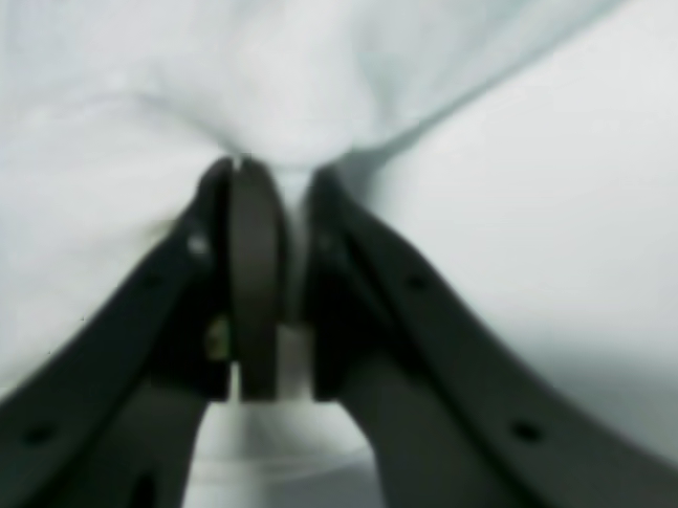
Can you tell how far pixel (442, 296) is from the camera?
8.2 centimetres

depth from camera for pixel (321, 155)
11.5 centimetres

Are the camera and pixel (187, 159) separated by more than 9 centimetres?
yep

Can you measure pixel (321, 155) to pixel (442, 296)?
4.6 centimetres

